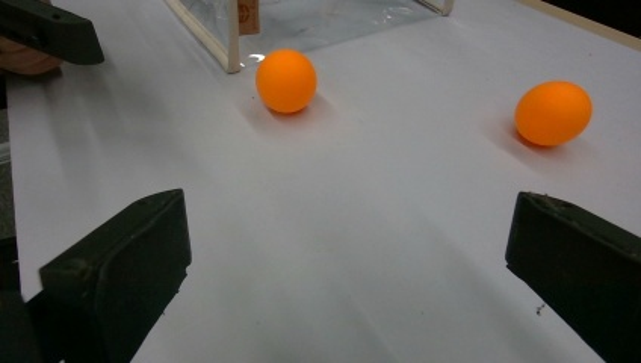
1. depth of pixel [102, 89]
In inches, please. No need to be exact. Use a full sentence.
Seen from the camera, pixel [102, 89] lies at a depth of 9 in.
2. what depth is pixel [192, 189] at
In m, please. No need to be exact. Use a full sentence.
Along the camera's viewing axis, pixel [192, 189] is 0.18 m out.
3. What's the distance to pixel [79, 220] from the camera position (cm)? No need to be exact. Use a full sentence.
The distance from the camera to pixel [79, 220] is 17 cm.
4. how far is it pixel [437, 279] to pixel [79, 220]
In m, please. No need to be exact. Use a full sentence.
Taking depth into account, pixel [437, 279] and pixel [79, 220] are 0.18 m apart.
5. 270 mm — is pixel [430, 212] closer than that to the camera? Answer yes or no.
yes
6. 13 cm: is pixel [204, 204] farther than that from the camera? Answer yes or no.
yes
